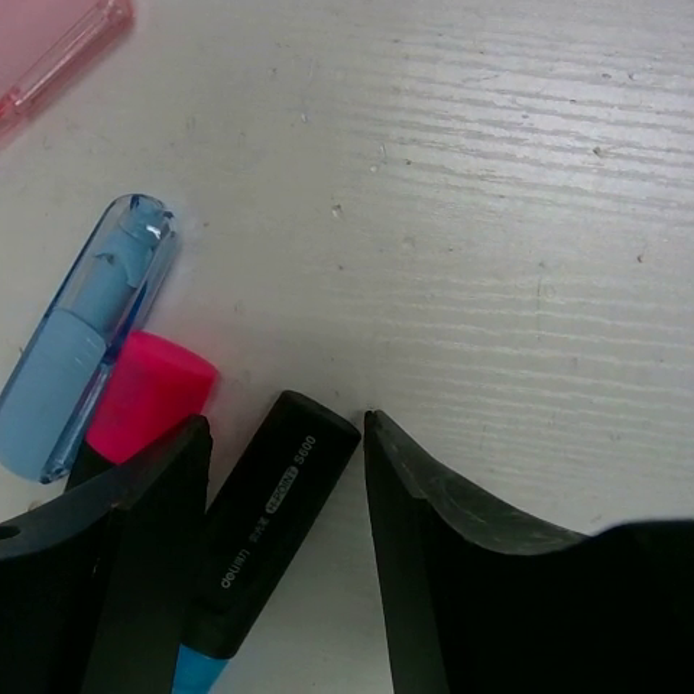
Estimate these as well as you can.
If a cloth were dragged sideways across the view toward the right, which would be the final one it met, the blue cap at <41, 412> or the pink cap at <161, 383>?
The pink cap
Of the blue cap at <41, 412> or the pink cap at <161, 383>, which one would someone be wrong to call the one on the right in this photo?
The blue cap
Cropping away the lower part of the picture bit by bit, which of the pink-capped marker at <16, 51> or the blue cap at <41, 412> is the last to remain?
The pink-capped marker
If the image is revealed gradually from the bottom up, which of the blue cap at <41, 412> or the pink-capped marker at <16, 51> appears last?
The pink-capped marker
If this photo were placed immediately to the left of another photo, would the pink-capped marker at <16, 51> be closer to the join than to this photo's outer edge?
No
